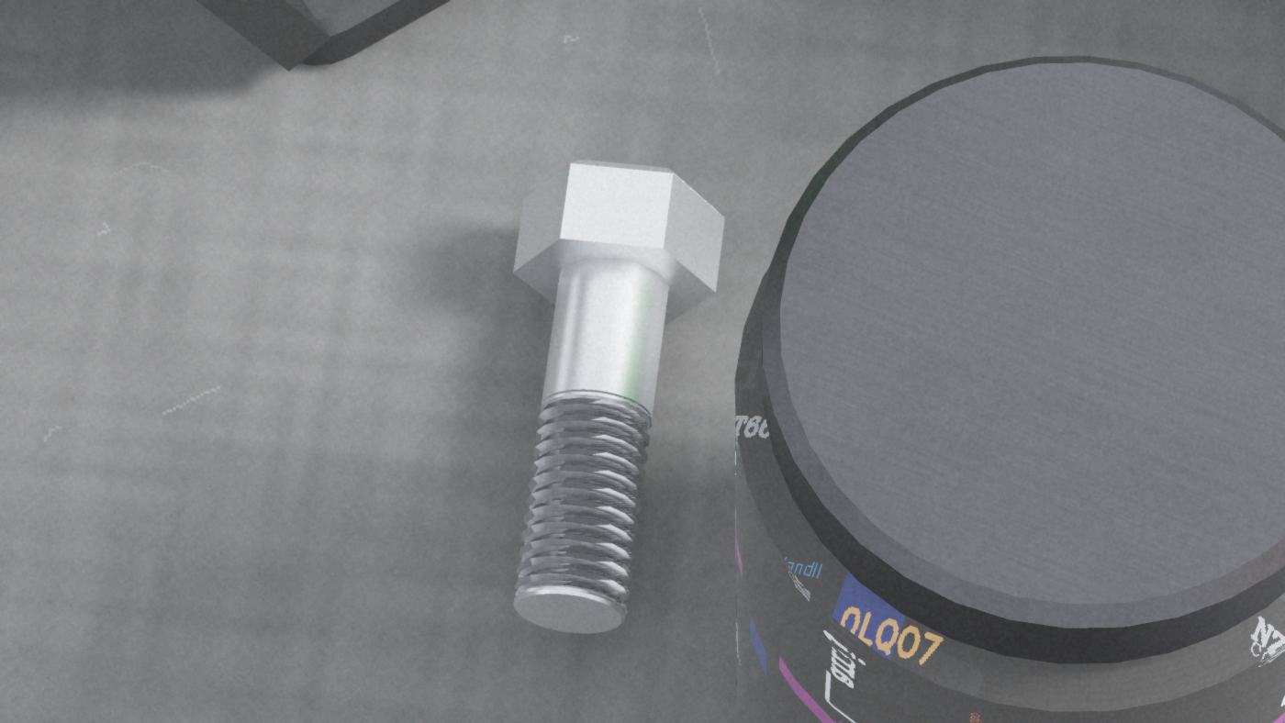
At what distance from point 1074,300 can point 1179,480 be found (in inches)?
0.95

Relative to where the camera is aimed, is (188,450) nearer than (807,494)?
No

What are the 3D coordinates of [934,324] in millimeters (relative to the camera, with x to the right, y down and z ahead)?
(32, -4, 453)

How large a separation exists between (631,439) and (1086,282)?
12.0 cm

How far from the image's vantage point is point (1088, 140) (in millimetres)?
462

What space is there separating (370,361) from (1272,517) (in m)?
0.181

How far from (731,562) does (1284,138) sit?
13.7cm

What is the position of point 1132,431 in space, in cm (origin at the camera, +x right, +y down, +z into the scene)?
(5.3, 0.8, 44.7)

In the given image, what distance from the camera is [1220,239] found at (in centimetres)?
45.7

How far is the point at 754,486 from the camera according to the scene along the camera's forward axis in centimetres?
46.7

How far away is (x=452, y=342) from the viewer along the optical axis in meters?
0.589

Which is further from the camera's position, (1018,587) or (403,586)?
(403,586)

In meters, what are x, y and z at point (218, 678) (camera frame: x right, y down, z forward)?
(-0.059, 0.044, 0.568)

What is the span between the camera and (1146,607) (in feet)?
1.441

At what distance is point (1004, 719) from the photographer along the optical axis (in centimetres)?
46.0

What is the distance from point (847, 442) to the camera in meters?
0.447

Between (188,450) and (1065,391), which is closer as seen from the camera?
(1065,391)

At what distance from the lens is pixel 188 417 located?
1.918 ft

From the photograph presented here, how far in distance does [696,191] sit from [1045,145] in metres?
0.141

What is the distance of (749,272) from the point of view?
1.943 ft

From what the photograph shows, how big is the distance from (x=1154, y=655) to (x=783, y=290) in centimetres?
5.7
